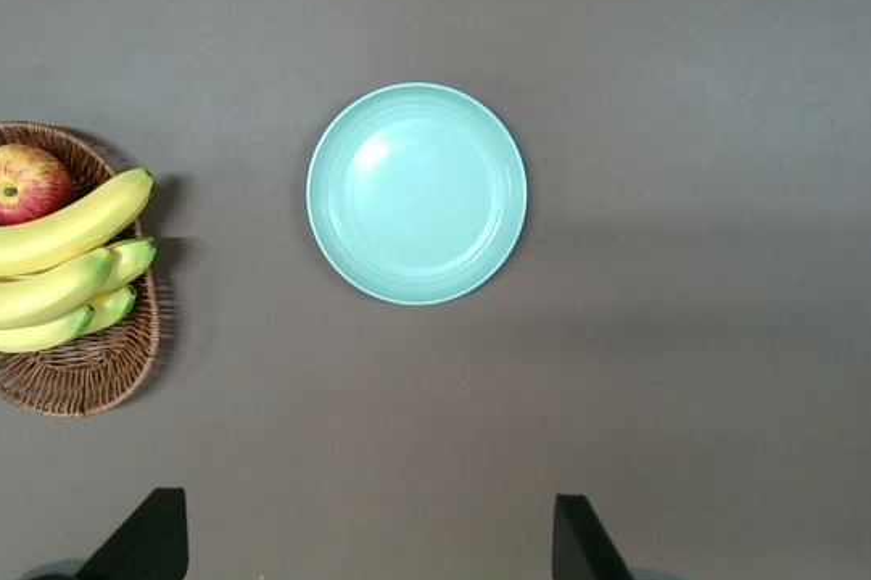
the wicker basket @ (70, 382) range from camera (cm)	61.8
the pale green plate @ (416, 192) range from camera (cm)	57.8
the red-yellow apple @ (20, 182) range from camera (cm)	52.1
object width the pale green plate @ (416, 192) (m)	0.200
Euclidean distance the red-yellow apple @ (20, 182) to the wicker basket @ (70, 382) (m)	0.207
